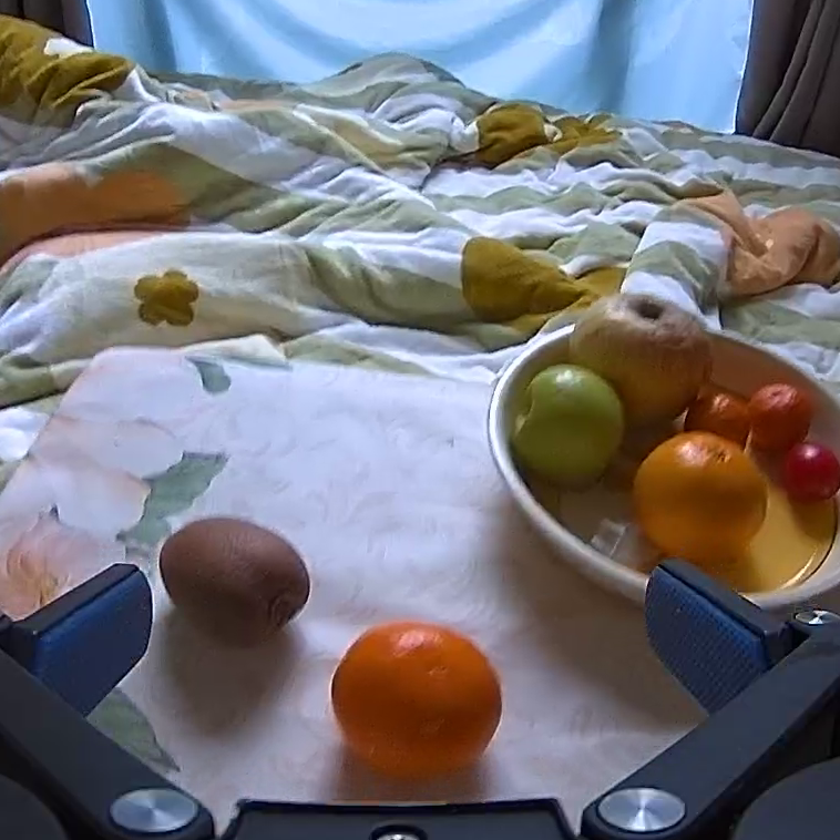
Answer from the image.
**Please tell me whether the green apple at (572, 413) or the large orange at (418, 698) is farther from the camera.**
Looks like the green apple.

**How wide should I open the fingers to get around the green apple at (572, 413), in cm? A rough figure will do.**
Maybe 5 cm.

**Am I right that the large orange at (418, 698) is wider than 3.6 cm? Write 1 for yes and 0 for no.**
1

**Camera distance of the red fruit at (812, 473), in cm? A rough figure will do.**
36 cm, roughly.

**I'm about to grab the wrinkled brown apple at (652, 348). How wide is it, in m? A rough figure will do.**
0.07 m wide.

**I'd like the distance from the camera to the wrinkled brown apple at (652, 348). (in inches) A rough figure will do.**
The camera is 15 in from the wrinkled brown apple at (652, 348).

